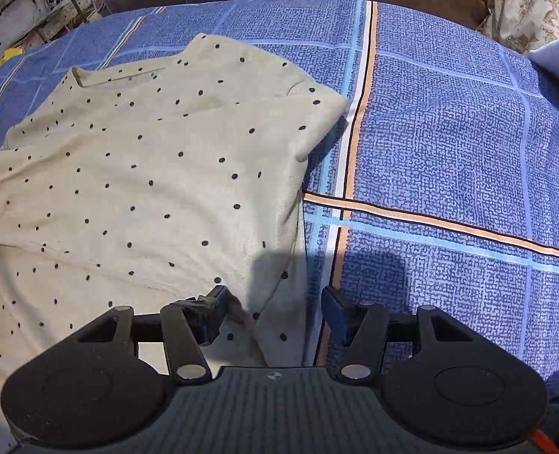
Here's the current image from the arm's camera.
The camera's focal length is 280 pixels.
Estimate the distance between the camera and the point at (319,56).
Approx. 211 millimeters.
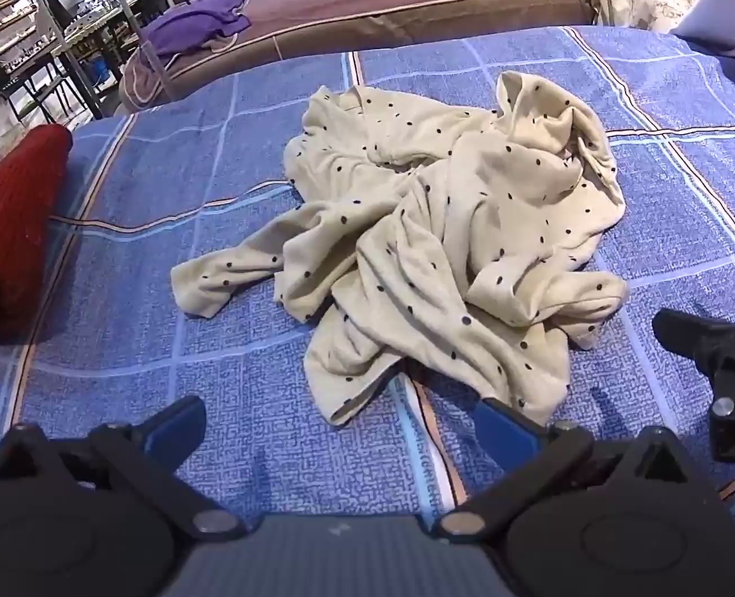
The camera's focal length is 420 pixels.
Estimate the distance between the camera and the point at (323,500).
Approx. 197 millimeters.
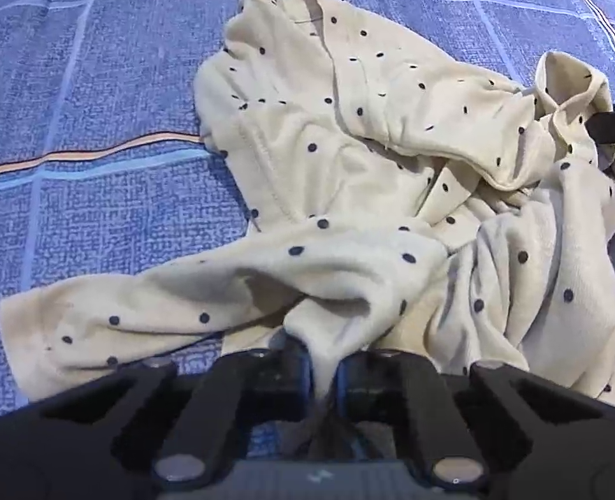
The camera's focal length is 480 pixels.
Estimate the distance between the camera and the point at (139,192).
Approx. 220 millimeters.
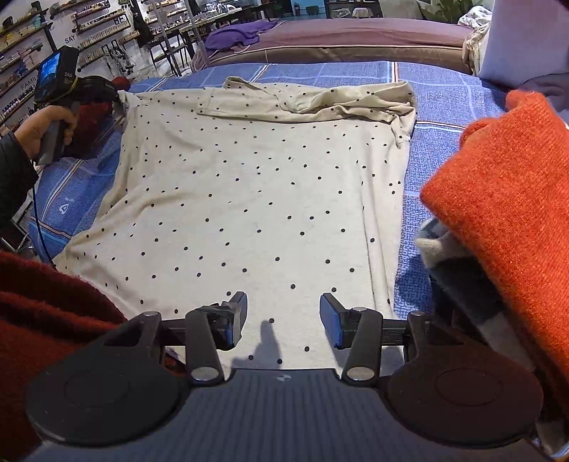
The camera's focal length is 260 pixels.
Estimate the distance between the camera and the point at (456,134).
Approx. 317 millimeters.
